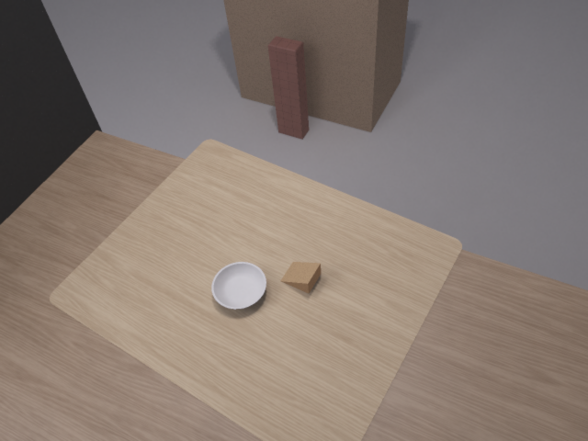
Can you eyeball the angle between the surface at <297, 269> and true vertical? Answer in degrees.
60
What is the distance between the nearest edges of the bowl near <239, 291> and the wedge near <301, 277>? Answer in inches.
1.1
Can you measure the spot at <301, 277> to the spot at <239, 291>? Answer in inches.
4.0
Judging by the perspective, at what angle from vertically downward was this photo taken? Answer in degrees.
39
